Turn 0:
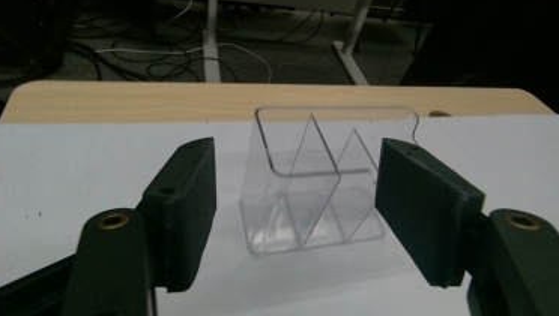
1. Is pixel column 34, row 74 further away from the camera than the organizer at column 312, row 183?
Yes
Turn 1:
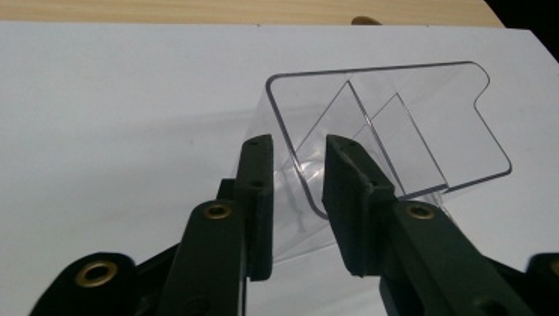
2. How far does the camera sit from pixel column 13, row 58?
Pixel column 13, row 58 lies at roughly 0.208 meters from the camera.
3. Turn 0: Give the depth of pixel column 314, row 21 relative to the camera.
Pixel column 314, row 21 sits 2.083 meters from the camera.
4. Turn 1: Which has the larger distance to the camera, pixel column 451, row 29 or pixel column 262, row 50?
Of pixel column 451, row 29 and pixel column 262, row 50, the one sitting further away is pixel column 451, row 29.
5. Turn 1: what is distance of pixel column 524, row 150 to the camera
The camera is separated from pixel column 524, row 150 by 0.316 meters.
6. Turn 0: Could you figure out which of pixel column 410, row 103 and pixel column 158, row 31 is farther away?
Depth comparison of pixel column 410, row 103 and pixel column 158, row 31: the farther is pixel column 158, row 31.
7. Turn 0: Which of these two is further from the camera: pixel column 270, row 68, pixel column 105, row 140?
Comparing how far pixel column 270, row 68 and pixel column 105, row 140 are from the camera, the farther is pixel column 270, row 68.
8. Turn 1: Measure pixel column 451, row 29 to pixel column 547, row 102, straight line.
Measured in 3D, the distance from pixel column 451, row 29 to pixel column 547, row 102 is 0.137 meters.
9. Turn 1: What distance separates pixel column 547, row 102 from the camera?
Measured from the camera, pixel column 547, row 102 is 0.371 meters away.
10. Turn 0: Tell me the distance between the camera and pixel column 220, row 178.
Relative to the camera, pixel column 220, row 178 sits at a depth of 0.302 meters.
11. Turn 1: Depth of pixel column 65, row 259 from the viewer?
By my estimate, pixel column 65, row 259 is 0.166 meters from the camera.
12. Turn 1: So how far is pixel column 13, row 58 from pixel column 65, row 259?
The distance separating pixel column 13, row 58 and pixel column 65, row 259 is roughly 0.138 meters.
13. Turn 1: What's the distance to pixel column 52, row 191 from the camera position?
The camera is separated from pixel column 52, row 191 by 0.179 meters.
